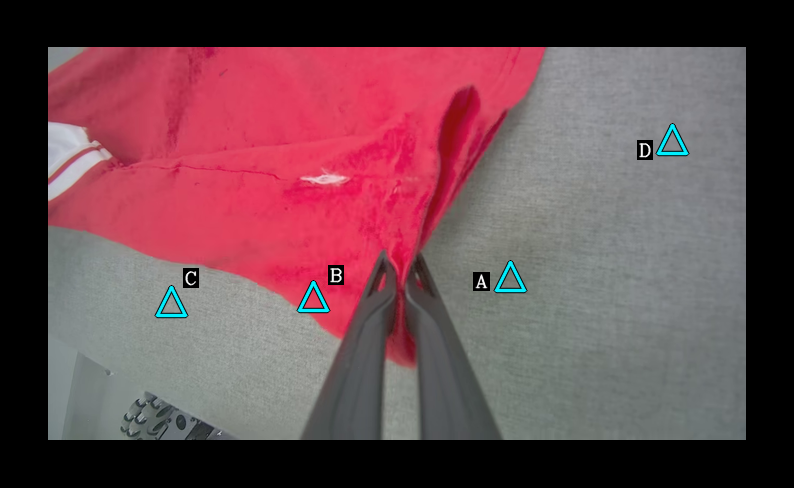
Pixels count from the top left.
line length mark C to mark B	5 in
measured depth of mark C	8 in
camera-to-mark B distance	6 in
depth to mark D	5 in
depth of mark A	5 in
